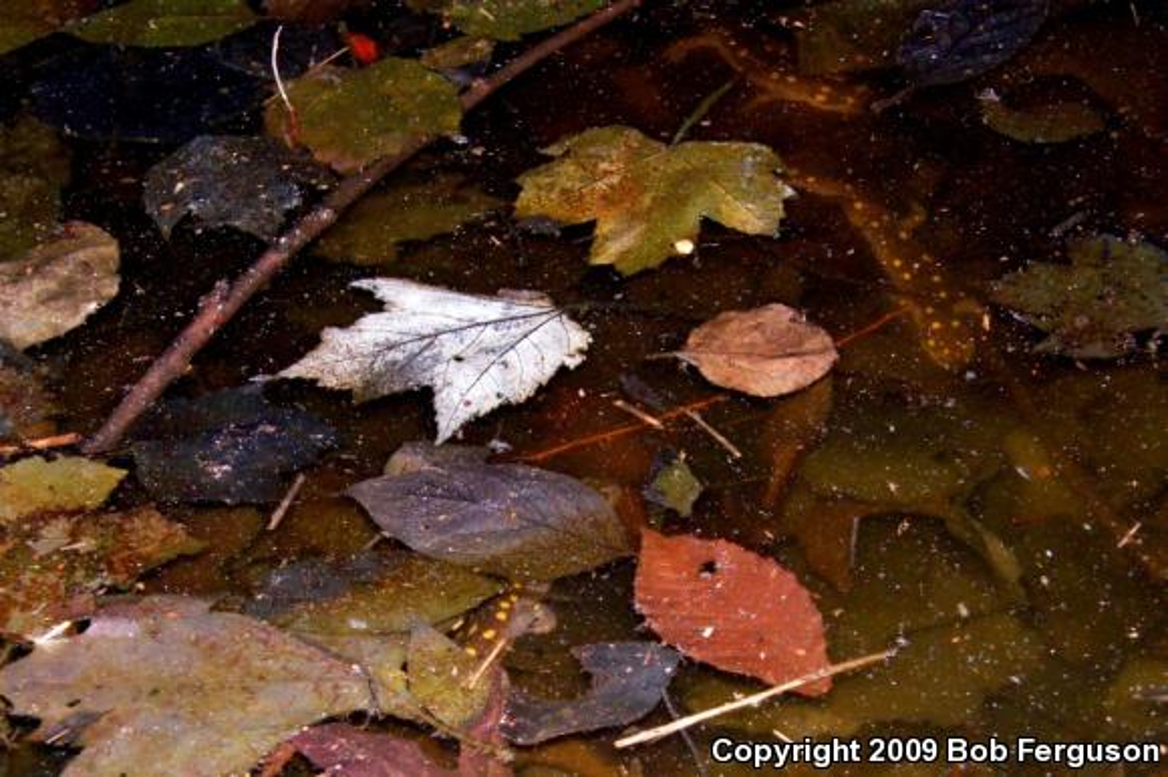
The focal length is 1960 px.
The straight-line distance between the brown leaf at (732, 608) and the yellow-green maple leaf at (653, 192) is 0.159 m.
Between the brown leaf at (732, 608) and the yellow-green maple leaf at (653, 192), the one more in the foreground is the brown leaf.
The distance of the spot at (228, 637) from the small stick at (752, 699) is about 0.142 m.
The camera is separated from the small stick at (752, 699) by 0.522 m.
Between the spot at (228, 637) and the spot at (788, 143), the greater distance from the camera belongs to the spot at (788, 143).
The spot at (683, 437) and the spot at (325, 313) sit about 0.124 m from each other.
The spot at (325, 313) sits 0.620 m from the camera.
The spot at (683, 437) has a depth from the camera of 0.579 m.
